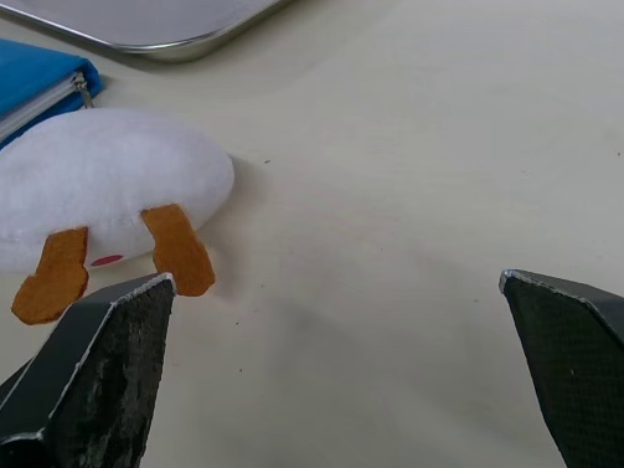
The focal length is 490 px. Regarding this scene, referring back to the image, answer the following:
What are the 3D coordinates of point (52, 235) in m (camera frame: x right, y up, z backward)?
(-0.075, 0.000, -0.138)

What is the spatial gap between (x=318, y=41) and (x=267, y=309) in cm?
16.8

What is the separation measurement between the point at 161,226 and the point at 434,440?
0.096 m

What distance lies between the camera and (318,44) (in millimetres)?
266

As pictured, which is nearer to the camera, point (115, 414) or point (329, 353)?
point (115, 414)

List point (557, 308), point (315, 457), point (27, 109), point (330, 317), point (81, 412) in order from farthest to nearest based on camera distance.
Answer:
point (27, 109)
point (330, 317)
point (315, 457)
point (557, 308)
point (81, 412)

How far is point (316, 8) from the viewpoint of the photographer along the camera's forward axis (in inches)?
11.45

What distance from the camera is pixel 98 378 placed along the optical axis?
2.51 inches

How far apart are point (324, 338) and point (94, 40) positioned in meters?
0.218

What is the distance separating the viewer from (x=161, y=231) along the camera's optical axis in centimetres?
14.5

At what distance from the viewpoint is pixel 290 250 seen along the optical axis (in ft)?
0.580

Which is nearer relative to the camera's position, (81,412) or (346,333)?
(81,412)

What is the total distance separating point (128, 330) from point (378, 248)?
0.368ft

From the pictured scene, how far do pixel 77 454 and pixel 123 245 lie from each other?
3.83 inches

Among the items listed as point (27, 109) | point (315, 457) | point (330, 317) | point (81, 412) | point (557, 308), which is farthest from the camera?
point (27, 109)

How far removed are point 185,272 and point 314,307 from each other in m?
0.045

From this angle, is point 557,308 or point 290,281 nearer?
point 557,308

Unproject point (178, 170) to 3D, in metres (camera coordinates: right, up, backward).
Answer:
(-0.043, 0.020, -0.155)

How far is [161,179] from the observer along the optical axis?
15.2 centimetres

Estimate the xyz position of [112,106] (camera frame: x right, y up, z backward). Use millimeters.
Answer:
(-104, 66, -252)

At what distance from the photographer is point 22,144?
6.06 inches

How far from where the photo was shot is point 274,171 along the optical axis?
0.205 m

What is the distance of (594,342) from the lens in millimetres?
72
